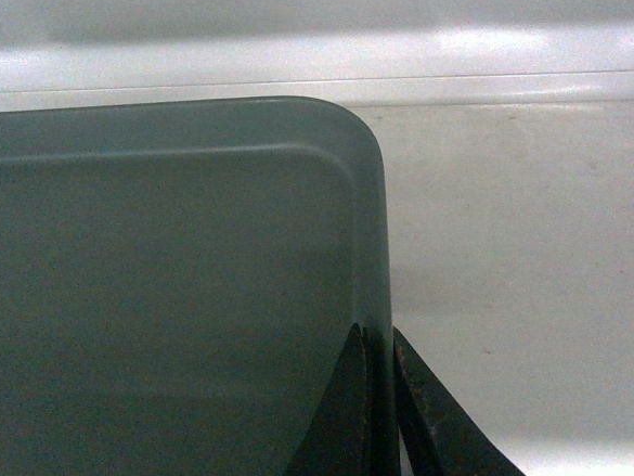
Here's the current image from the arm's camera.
Operator: Could you estimate how far the surface at (594, 335) is from the camera? Reply in plain English.
Robot: The scene depth at the surface at (594, 335) is 17.4 centimetres.
Operator: Could you estimate how far the surface at (456, 71) is from the camera? Reply in plain English.
Robot: The scene depth at the surface at (456, 71) is 28.0 centimetres.
Operator: Could you estimate how far the surface at (143, 176) is from the camera? Reply in plain English.
Robot: The scene depth at the surface at (143, 176) is 15.5 centimetres.
Operator: Could you estimate how far the surface at (165, 210) is from the camera? Reply in plain English.
Robot: The scene depth at the surface at (165, 210) is 14.3 centimetres.
Operator: Could you estimate how far the surface at (159, 181) is from the camera? Reply in plain English.
Robot: The scene depth at the surface at (159, 181) is 15.2 centimetres.
Operator: Could you estimate how far the surface at (284, 28) is from the camera? Reply in plain English.
Robot: The scene depth at the surface at (284, 28) is 27.0 centimetres.
